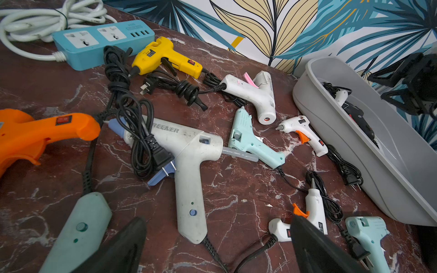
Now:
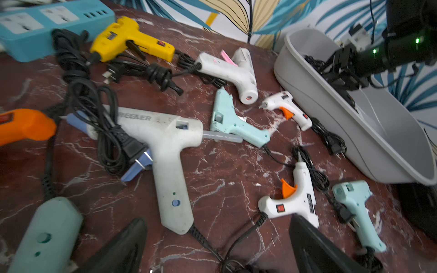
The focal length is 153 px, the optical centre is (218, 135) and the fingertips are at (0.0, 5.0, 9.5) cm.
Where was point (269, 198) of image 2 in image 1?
[280, 221]
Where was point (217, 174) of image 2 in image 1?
[231, 189]
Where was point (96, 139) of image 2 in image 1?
[131, 144]
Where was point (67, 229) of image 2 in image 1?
[99, 222]
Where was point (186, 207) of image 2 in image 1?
[202, 218]
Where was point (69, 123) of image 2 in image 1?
[109, 127]
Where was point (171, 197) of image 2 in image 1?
[189, 206]
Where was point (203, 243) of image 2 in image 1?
[213, 256]
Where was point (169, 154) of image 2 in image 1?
[191, 165]
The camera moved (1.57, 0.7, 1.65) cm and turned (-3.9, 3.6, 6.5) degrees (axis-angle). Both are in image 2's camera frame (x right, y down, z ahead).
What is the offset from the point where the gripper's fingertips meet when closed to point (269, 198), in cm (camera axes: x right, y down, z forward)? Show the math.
Match in image 1: (280, 221)
Lens distortion: small
Without the rotation = (280, 221) rotated by (3.9, -3.6, -6.5) degrees = (275, 199)
Disparity in x = 275 - 269 = 6 px, too small to triangulate
Depth by eye ~ 23.4 cm
Right of the camera ~ 7.9 cm
Down from the camera ~ 9.0 cm
Offset = (right, down, depth) - fingertips = (7.9, 9.0, 23.4) - (0.0, 5.0, 9.5) = (7.9, 4.0, 13.9) cm
Between the fingers? no
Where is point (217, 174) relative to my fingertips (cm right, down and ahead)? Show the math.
Match in image 1: (231, 189)
Lens distortion: small
Without the rotation = (231, 189) rotated by (3.9, -3.6, -6.5) degrees = (226, 176)
Disparity in x = 226 - 217 = 9 px, too small to triangulate
Depth by eye ~ 24.4 cm
Right of the camera ~ -0.1 cm
Down from the camera ~ 5.7 cm
Offset = (right, down, depth) - fingertips = (-0.1, 5.7, 24.4) - (0.0, 5.0, 9.5) = (-0.1, 0.7, 14.9) cm
Between the fingers? no
